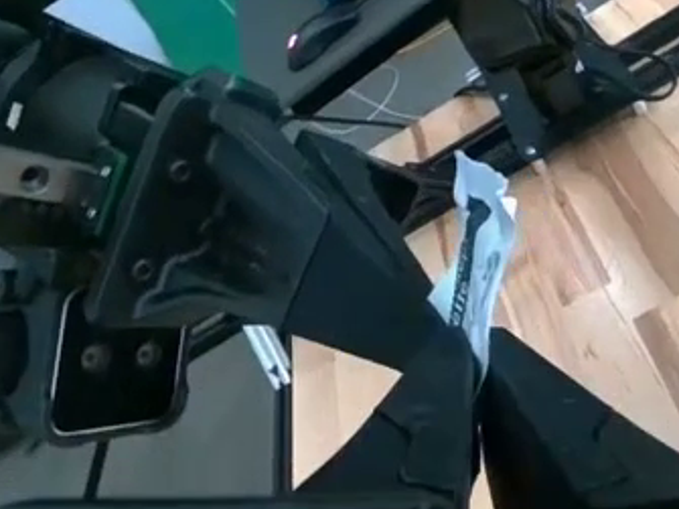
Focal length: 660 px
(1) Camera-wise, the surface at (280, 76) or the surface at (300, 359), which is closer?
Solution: surface at (300, 359)
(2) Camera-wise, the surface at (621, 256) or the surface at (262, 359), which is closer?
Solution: surface at (621, 256)
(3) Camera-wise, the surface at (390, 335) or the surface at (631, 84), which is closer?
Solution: surface at (390, 335)
